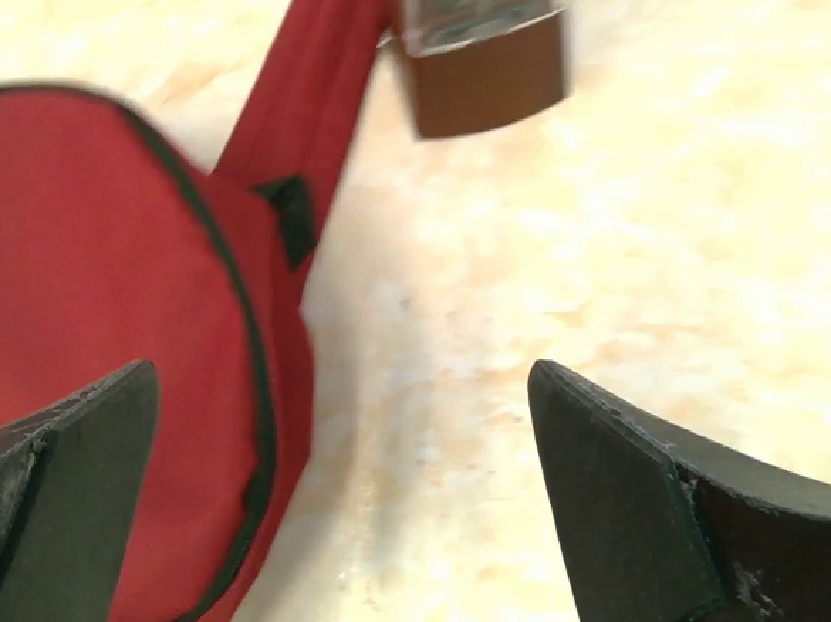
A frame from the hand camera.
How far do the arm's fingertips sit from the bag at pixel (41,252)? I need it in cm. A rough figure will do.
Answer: approx. 19 cm
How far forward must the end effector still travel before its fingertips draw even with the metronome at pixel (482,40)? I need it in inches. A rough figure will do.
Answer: approx. 8 in
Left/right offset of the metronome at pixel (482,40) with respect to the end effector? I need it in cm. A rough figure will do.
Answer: 7 cm to the right
